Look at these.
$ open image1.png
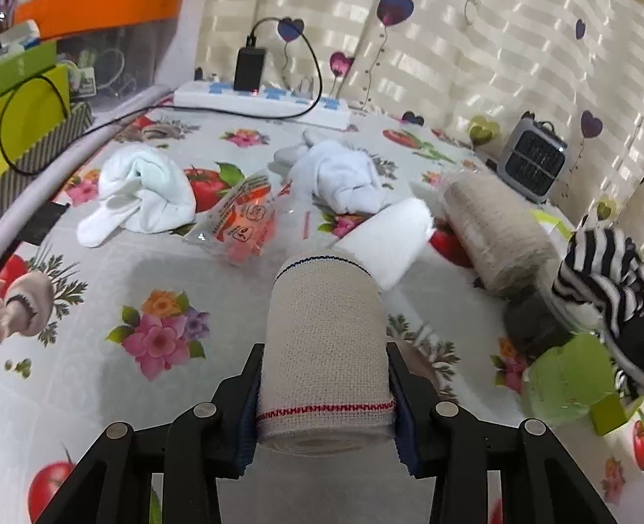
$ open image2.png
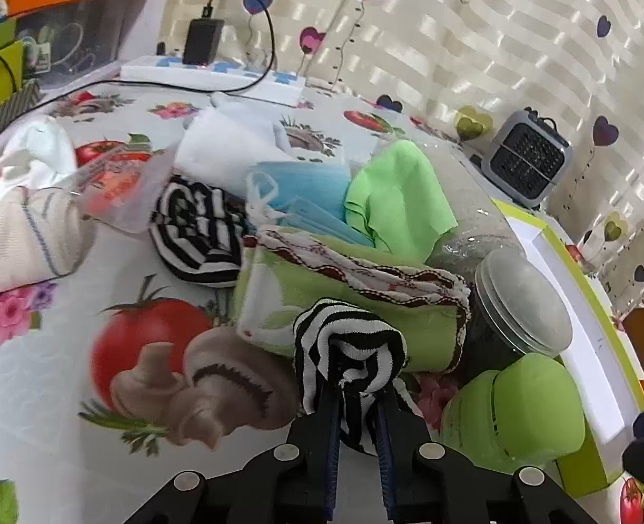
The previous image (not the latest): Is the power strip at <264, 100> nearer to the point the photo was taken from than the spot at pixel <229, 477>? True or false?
False
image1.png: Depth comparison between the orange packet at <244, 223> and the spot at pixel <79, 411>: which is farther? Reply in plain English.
Depth comparison of the orange packet at <244, 223> and the spot at pixel <79, 411>: the farther is the orange packet at <244, 223>.
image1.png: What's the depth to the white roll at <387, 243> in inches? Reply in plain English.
The camera sees the white roll at <387, 243> at a depth of 8.8 inches.
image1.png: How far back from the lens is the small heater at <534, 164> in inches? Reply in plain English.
Seen from the camera, the small heater at <534, 164> lies at a depth of 16.7 inches.
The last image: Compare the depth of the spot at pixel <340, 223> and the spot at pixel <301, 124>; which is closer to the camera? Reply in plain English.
Out of the spot at pixel <340, 223> and the spot at pixel <301, 124>, closest to the camera is the spot at pixel <340, 223>.
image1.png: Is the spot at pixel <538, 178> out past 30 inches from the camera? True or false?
False
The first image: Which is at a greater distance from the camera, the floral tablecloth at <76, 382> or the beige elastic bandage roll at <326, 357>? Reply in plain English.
Between the floral tablecloth at <76, 382> and the beige elastic bandage roll at <326, 357>, the greater distance from the camera belongs to the floral tablecloth.
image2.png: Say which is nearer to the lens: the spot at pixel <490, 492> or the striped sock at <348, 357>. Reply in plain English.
Of the spot at pixel <490, 492> and the striped sock at <348, 357>, the camera is closer to the spot at pixel <490, 492>.
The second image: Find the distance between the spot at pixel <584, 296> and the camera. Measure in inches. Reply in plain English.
From the lens, the spot at pixel <584, 296> is about 10.6 inches away.
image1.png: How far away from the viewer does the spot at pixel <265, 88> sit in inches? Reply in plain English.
The distance from the camera to the spot at pixel <265, 88> is 16.1 inches.
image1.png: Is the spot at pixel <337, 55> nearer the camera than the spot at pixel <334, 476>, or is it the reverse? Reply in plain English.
Of the spot at pixel <334, 476> and the spot at pixel <337, 55>, the one nearer the lens is the spot at pixel <334, 476>.
